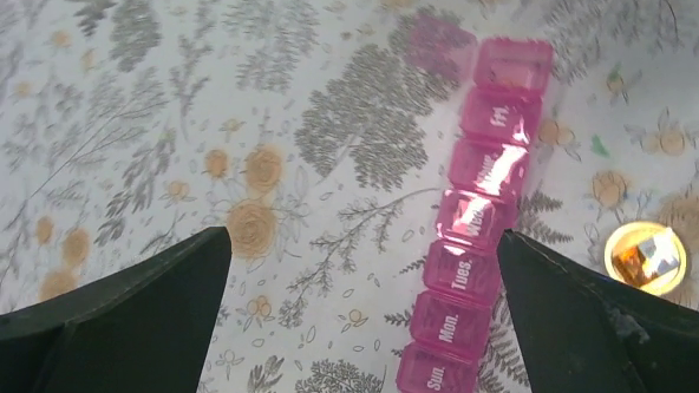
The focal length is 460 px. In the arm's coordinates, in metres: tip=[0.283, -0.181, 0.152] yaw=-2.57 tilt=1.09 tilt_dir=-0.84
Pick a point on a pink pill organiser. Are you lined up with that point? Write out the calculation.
Pink pill organiser: at (450, 325)
Where the gripper would land if lowered vertically: (428, 254)
Error right in the image: about 0.011 m
Error up in the image: about -0.037 m
Image right, in the arm's axes = (cos(yaw), sin(yaw)) = (cos(-2.57), sin(-2.57)) = (-0.841, -0.541)
Image up, in the arm's axes = (-sin(yaw), cos(yaw)) = (0.541, -0.841)
Move = error right * image right + error up * image up = 0.011 * (-0.841, -0.541) + (-0.037) * (0.541, -0.841) = (-0.029, 0.025) m
Goal = tip + move = (0.283, -0.181) + (-0.029, 0.025) = (0.254, -0.156) m
Length of the move = sqrt((-0.029)^2 + 0.025^2) = 0.038 m
Lined up (within 0.02 m)? 0.038 >= 0.02, so no
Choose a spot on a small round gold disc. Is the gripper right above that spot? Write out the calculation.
Small round gold disc: at (628, 257)
Where the gripper would land if lowered vertically: (428, 254)
Error right in the image: about 0.098 m
Error up in the image: about -0.003 m
Image right, in the arm's axes = (cos(yaw), sin(yaw)) = (cos(-2.57), sin(-2.57)) = (-0.841, -0.541)
Image up, in the arm's axes = (-sin(yaw), cos(yaw)) = (0.541, -0.841)
Move = error right * image right + error up * image up = 0.098 * (-0.841, -0.541) + (-0.003) * (0.541, -0.841) = (-0.084, -0.050) m
Goal = tip + move = (0.283, -0.181) + (-0.084, -0.050) = (0.199, -0.231) m
Length of the move = sqrt((-0.084)^2 + (-0.050)^2) = 0.098 m
Lined up (within 0.02 m)? 0.098 >= 0.02, so no
